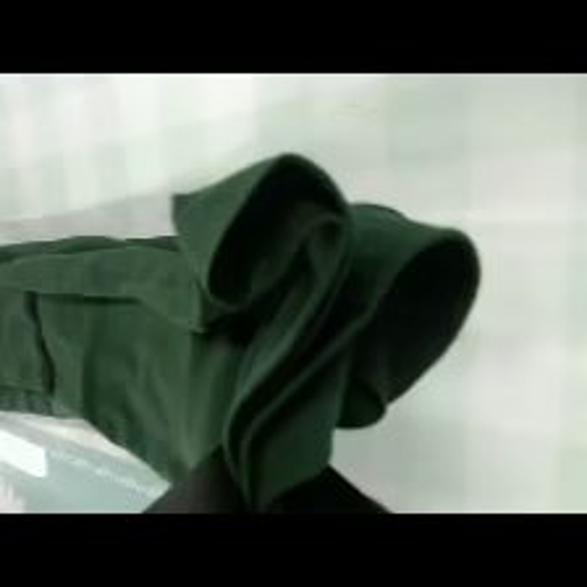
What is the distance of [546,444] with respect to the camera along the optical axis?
0.806 feet

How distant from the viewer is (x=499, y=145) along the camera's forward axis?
225 mm

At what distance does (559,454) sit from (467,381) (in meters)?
0.045

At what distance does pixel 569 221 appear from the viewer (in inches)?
8.52

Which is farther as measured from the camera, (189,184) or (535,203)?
(189,184)

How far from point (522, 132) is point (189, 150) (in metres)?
0.185

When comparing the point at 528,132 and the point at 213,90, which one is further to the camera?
the point at 213,90

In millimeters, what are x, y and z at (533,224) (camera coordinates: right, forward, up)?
(104, 225, 38)

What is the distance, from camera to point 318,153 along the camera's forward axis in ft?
0.927

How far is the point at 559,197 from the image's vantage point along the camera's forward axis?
21.6cm

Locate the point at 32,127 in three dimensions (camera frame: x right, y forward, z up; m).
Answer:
(-0.166, 0.450, 0.149)

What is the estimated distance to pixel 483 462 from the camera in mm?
267

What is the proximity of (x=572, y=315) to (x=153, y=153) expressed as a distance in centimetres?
25.0

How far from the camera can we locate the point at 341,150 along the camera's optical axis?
273mm

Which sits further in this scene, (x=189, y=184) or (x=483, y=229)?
(x=189, y=184)

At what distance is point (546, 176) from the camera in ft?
0.712

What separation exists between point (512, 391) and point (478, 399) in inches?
0.62

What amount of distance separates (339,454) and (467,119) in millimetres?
178

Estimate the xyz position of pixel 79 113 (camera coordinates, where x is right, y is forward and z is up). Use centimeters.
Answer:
(-11.8, 40.5, 14.3)

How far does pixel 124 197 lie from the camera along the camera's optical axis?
0.395 metres
